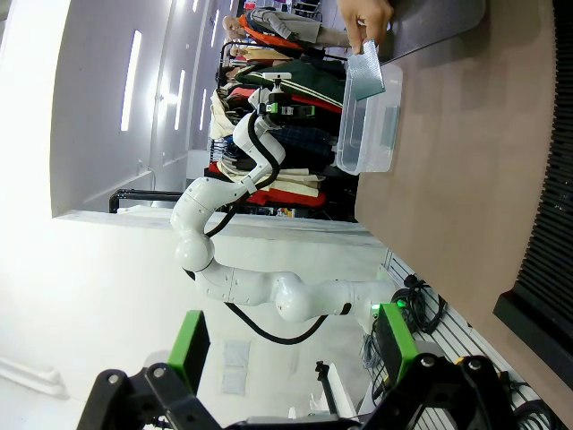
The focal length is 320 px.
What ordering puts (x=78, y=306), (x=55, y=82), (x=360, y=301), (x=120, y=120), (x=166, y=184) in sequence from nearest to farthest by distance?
(x=360, y=301) → (x=55, y=82) → (x=78, y=306) → (x=120, y=120) → (x=166, y=184)

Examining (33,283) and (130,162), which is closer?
(33,283)

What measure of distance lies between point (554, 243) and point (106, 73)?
3.121m

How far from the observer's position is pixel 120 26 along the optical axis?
2341mm

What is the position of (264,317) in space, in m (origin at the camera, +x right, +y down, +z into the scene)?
(-0.154, 0.649, 2.136)

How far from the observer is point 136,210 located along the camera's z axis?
7.222 feet

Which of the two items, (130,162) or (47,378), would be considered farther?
(130,162)

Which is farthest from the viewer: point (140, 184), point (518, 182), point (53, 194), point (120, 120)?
point (140, 184)

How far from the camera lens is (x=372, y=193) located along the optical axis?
94.5 cm

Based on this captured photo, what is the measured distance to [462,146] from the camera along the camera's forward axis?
1.718 feet

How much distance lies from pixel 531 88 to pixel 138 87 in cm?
383.6

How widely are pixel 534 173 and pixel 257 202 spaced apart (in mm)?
2006

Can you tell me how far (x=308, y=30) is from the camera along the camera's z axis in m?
2.984

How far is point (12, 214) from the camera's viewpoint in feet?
5.908

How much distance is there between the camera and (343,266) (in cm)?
215.5

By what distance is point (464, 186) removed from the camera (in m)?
0.519

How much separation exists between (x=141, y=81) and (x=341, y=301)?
3.560 meters

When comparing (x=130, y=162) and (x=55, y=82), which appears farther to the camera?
(x=130, y=162)

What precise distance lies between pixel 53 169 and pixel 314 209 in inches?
80.19

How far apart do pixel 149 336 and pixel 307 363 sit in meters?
1.228

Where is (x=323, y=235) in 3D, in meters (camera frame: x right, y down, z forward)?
(0.245, 0.086, 2.158)

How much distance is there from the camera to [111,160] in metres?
2.837

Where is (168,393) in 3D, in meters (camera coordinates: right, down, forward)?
(-0.040, 0.058, 0.094)
